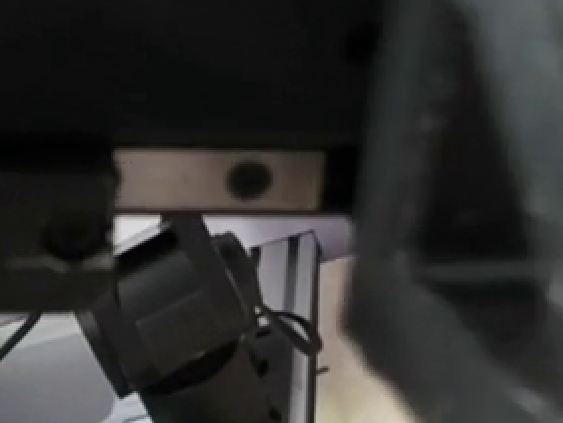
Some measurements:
camera-to-point <305, 238> distance - 73.7 cm
range to point <251, 338> - 61.0 cm
camera range to point <332, 12> - 11.0 cm
sensor-to-point <68, 149> distance - 10.8 cm
point <309, 70> depth (from camera) - 11.4 cm
point <170, 30> observed depth - 10.6 cm
point <10, 60> camera range - 10.3 cm
3D dist point <170, 30> to point <305, 238> - 63.3 cm
